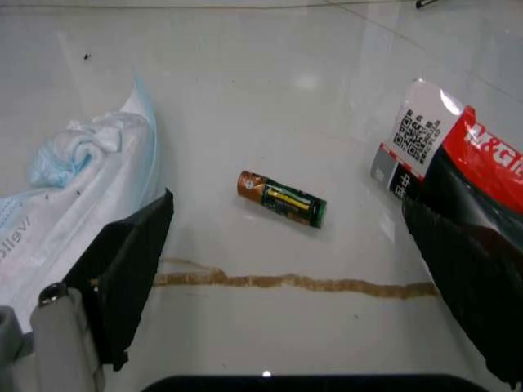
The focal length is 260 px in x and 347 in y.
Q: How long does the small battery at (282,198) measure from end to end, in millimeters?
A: 42 millimeters
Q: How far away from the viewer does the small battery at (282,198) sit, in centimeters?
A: 12.0 centimeters
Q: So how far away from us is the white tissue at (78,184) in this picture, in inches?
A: 5.0 inches
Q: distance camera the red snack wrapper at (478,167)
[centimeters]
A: 9.0 centimeters
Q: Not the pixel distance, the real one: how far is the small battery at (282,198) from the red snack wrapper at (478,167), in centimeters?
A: 7.2 centimeters
